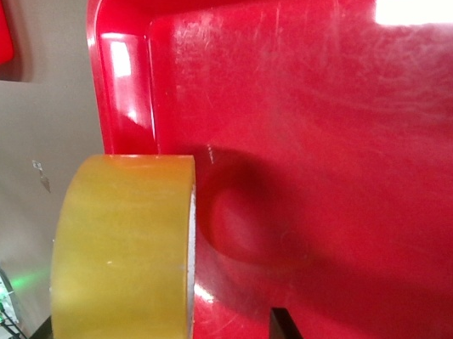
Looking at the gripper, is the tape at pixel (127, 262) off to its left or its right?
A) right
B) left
B
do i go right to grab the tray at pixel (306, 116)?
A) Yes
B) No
A
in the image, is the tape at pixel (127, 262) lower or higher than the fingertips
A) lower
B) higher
B
